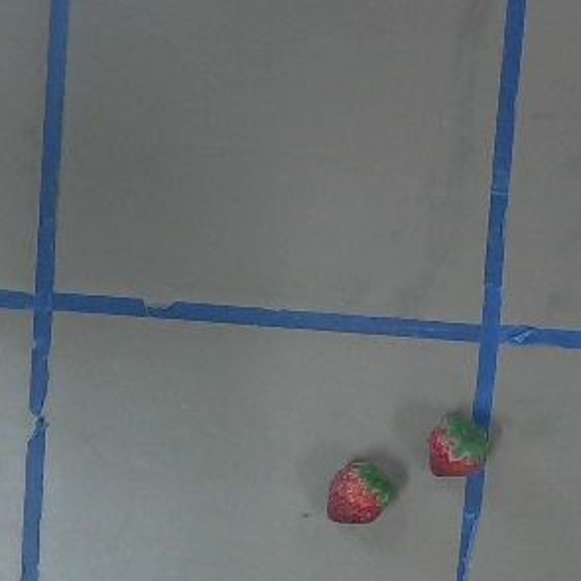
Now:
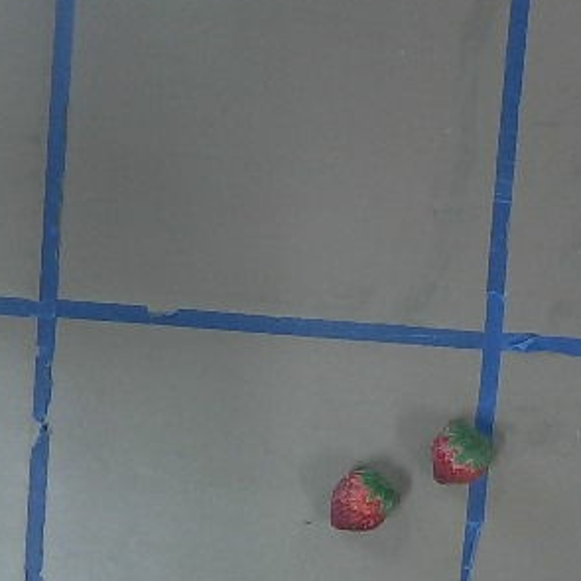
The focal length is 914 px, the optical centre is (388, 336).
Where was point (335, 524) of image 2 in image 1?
[332, 517]
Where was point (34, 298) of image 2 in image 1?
[30, 291]
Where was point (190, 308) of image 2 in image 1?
[186, 300]
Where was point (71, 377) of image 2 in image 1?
[68, 370]
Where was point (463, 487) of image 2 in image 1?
[460, 479]
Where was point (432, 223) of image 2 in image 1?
[429, 215]
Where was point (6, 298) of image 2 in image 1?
[2, 291]
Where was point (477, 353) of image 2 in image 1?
[474, 346]
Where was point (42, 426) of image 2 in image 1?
[38, 419]
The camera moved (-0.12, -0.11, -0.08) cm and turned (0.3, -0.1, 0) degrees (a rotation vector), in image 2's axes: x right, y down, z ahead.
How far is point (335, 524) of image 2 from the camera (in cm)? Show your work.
In image 1: (332, 517)
Lens distortion: small
With the camera's turn undone = (332, 517) rotated by (-0.3, 0.1, 0) degrees = (334, 522)
Parallax in y = 522 - 524 = -2 px, too small to triangulate
Estimated depth: about 49.6 cm
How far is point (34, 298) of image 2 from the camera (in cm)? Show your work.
In image 1: (30, 291)
Lens distortion: small
With the camera's turn undone = (30, 291) rotated by (-0.3, 0.1, 0) degrees = (32, 296)
Parallax in x = 32 - 34 = -2 px, too small to triangulate
Estimated depth: about 50.3 cm
